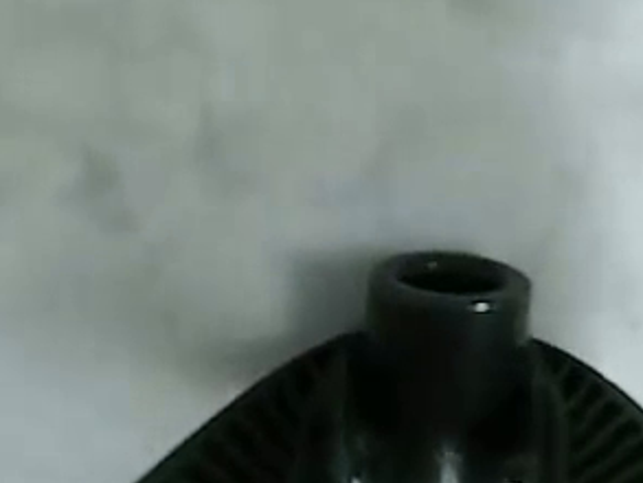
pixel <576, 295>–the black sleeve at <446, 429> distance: 0.022 m.
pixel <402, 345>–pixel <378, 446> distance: 0.013 m.
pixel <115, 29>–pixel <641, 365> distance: 0.071 m.
